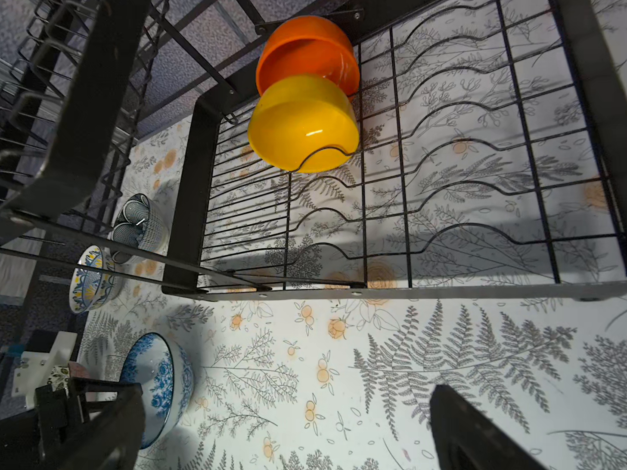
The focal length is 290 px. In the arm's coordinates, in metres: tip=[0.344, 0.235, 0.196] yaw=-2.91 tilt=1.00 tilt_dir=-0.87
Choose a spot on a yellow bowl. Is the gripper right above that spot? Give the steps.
Yellow bowl: pixel (301, 125)
Spot straight below the gripper: (417, 381)
Error right in the picture ~ -0.065 m
Error up in the picture ~ 0.232 m
Picture right, in the arm's axes = (cos(yaw), sin(yaw)) = (cos(-2.91), sin(-2.91)) = (-0.973, -0.230)
Picture up, in the arm's axes = (-sin(yaw), cos(yaw)) = (0.230, -0.973)
Move = error right * picture right + error up * picture up = -0.065 * (-0.973, -0.230) + 0.232 * (0.230, -0.973) = (0.117, -0.211) m
Goal = tip + move = (0.344, 0.235) + (0.117, -0.211) = (0.461, 0.024) m
Distance to move = sqrt(0.117**2 + (-0.211)**2) = 0.241 m
Lined up (within 0.02 m)? 0.241 >= 0.02, so no
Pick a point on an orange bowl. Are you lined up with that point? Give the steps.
Orange bowl: pixel (305, 49)
Spot straight below the gripper: (417, 381)
Error right in the picture ~ -0.051 m
Error up in the picture ~ 0.313 m
Picture right, in the arm's axes = (cos(yaw), sin(yaw)) = (cos(-2.91), sin(-2.91)) = (-0.973, -0.230)
Picture up, in the arm's axes = (-sin(yaw), cos(yaw)) = (0.230, -0.973)
Move = error right * picture right + error up * picture up = -0.051 * (-0.973, -0.230) + 0.313 * (0.230, -0.973) = (0.122, -0.293) m
Goal = tip + move = (0.344, 0.235) + (0.122, -0.293) = (0.466, -0.058) m
Distance to move = sqrt(0.122**2 + (-0.293)**2) = 0.317 m
Lined up (within 0.02 m)? 0.317 >= 0.02, so no
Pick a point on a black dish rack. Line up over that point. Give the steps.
Black dish rack: pixel (625, 157)
Spot straight below the gripper: (417, 381)
Error right in the picture ~ 0.143 m
Error up in the picture ~ 0.116 m
Picture right, in the arm's axes = (cos(yaw), sin(yaw)) = (cos(-2.91), sin(-2.91)) = (-0.973, -0.230)
Picture up, in the arm's axes = (-sin(yaw), cos(yaw)) = (0.230, -0.973)
Move = error right * picture right + error up * picture up = 0.143 * (-0.973, -0.230) + 0.116 * (0.230, -0.973) = (-0.112, -0.146) m
Goal = tip + move = (0.344, 0.235) + (-0.112, -0.146) = (0.232, 0.089) m
Distance to move = sqrt((-0.112)**2 + (-0.146)**2) = 0.184 m
Lined up to begin with (within 0.02 m)? 0.184 >= 0.02, so no
